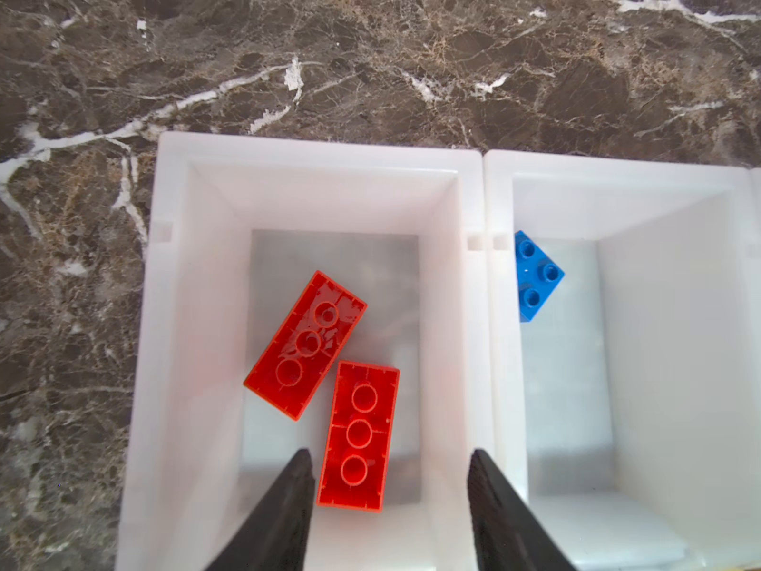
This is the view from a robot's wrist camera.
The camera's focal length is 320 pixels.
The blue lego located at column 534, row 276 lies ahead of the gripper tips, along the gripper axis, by 0.08 metres.
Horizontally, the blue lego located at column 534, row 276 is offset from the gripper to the right.
